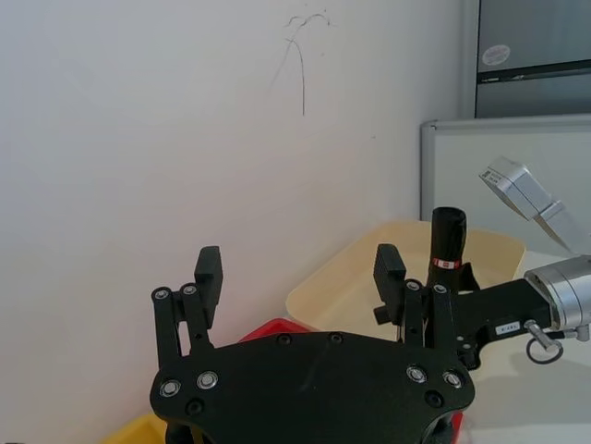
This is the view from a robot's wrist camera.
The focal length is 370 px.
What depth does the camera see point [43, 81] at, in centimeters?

Approximately 30.9 cm.

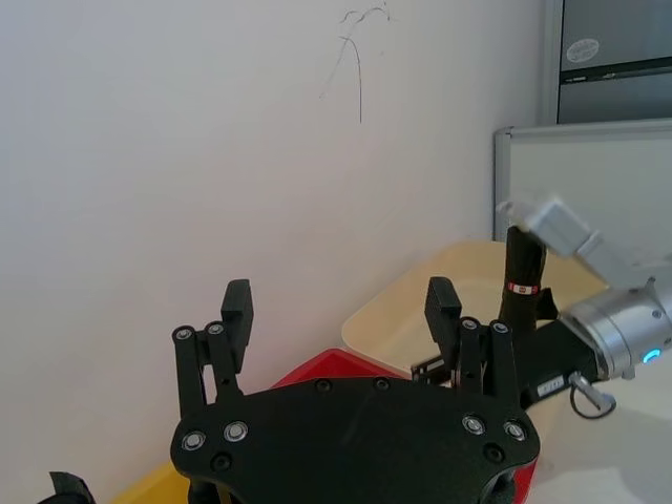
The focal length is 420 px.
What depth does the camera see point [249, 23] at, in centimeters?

Approximately 42.6 cm.

